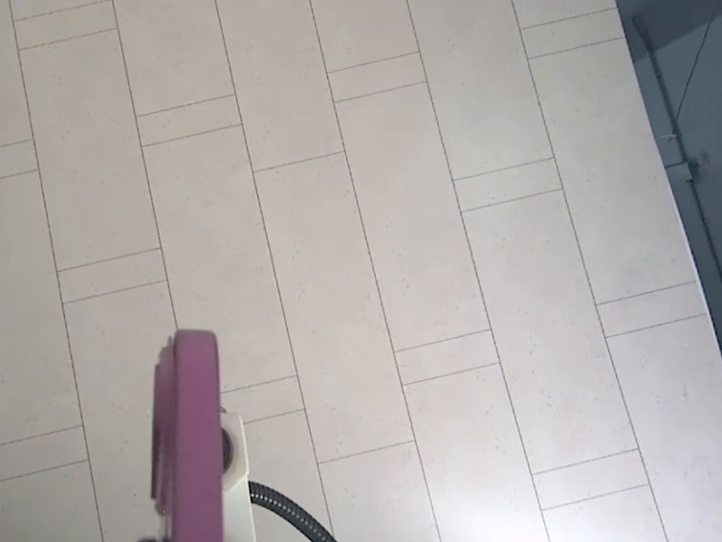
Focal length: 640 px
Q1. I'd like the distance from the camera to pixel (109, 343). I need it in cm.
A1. approximately 72.8 cm

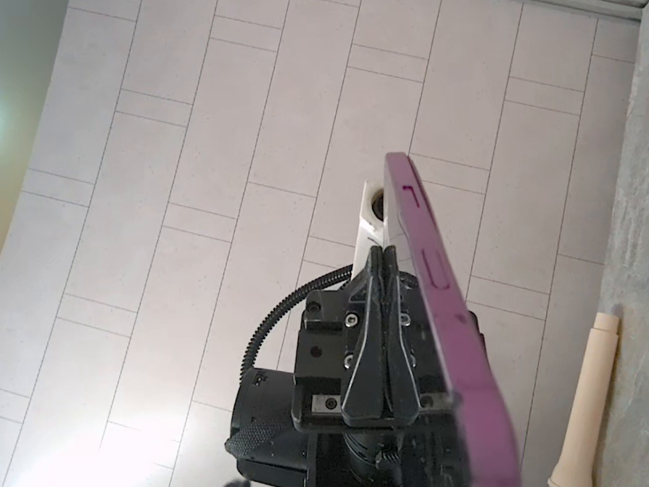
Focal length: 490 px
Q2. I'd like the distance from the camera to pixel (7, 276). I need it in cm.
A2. approximately 83.0 cm

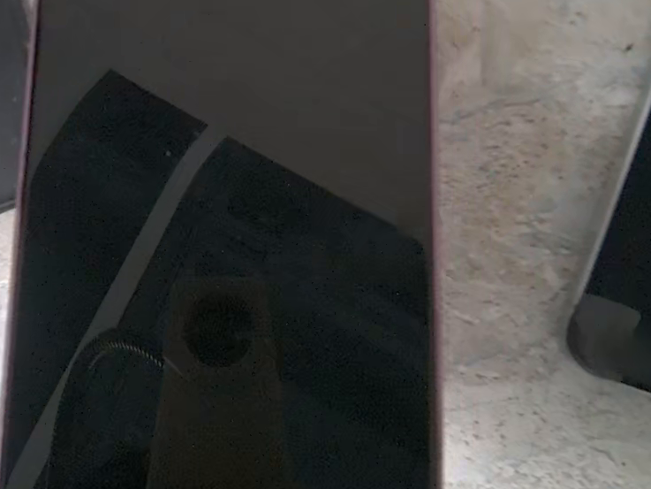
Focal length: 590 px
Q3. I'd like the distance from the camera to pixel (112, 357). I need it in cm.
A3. approximately 9.0 cm

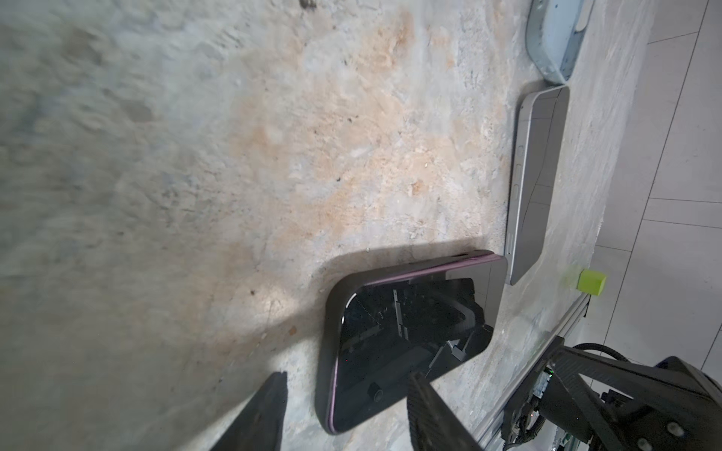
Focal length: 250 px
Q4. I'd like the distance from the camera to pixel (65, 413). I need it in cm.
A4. approximately 6.5 cm

